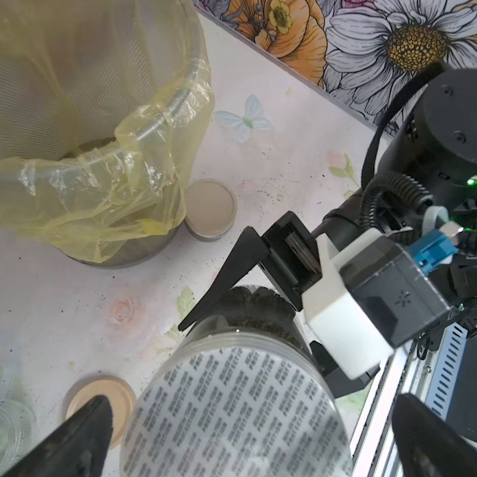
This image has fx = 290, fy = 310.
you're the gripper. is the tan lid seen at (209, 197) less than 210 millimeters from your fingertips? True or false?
False
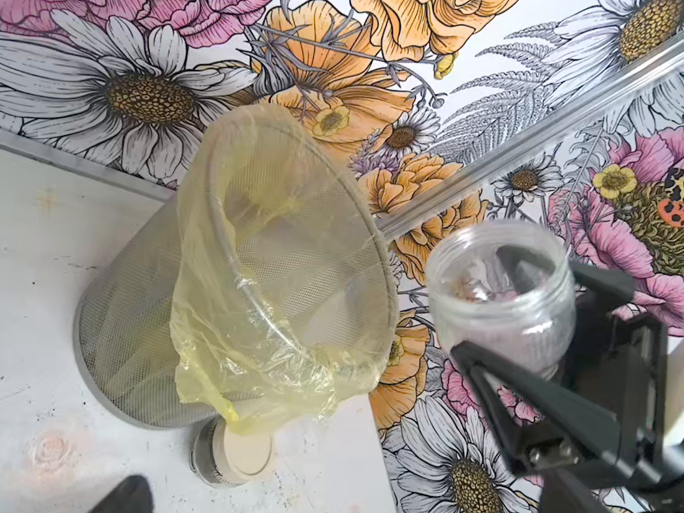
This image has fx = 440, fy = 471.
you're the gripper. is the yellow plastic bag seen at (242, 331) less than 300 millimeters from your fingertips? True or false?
True
